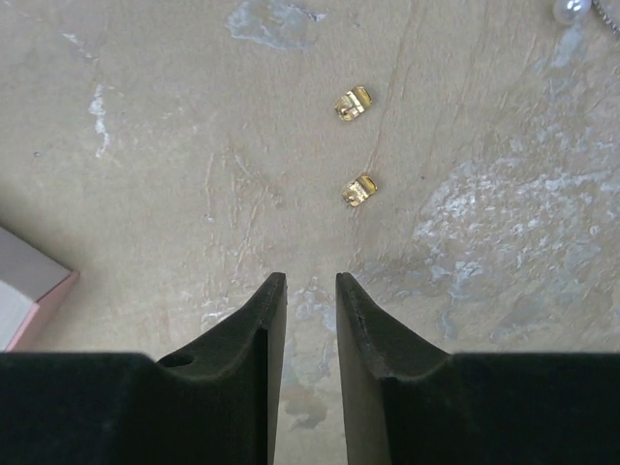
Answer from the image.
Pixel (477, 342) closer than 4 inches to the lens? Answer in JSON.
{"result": false}
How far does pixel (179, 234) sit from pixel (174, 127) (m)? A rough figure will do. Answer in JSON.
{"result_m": 0.05}
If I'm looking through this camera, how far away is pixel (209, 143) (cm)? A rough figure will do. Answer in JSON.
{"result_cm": 18}
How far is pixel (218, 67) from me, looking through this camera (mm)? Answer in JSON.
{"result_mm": 168}
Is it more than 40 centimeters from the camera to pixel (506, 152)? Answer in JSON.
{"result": false}
